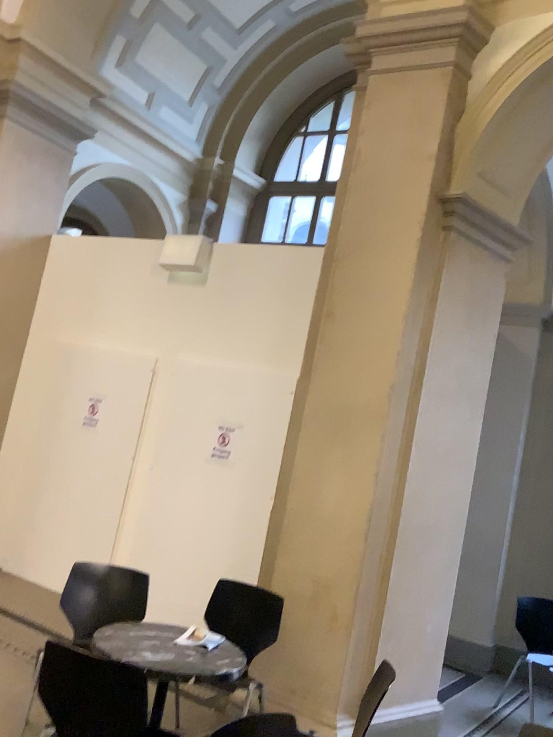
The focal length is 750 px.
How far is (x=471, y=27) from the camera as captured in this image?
4325 mm

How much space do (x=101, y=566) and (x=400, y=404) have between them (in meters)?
1.87

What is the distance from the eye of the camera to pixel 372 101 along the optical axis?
458 centimetres

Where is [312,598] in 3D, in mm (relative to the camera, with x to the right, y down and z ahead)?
(200, 1271, 4210)

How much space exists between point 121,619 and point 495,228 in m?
3.17

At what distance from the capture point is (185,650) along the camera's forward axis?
3136 mm

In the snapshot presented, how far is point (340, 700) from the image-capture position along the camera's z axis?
4054 millimetres

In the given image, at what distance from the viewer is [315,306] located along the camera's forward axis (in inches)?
182

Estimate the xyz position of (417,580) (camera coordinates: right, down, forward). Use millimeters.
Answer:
(826, 1235, 4423)

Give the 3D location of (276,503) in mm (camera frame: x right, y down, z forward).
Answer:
(5, 805, 4531)

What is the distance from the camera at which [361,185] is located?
4.55 metres

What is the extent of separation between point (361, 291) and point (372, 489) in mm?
1139

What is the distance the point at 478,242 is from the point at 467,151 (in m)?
0.58

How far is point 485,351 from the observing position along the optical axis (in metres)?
4.64

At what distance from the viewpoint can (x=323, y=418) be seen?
4.39 m

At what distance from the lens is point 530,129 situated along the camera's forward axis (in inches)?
174

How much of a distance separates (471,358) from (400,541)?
1174mm
